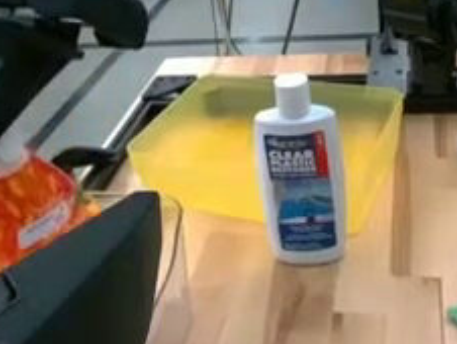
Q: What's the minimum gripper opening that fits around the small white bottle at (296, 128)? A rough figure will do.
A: About 7 centimeters
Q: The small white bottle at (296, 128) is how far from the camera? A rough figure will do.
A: About 52 centimeters
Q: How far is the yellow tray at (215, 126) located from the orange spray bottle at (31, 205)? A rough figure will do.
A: About 42 centimeters
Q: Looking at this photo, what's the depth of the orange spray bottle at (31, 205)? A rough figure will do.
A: About 40 centimeters
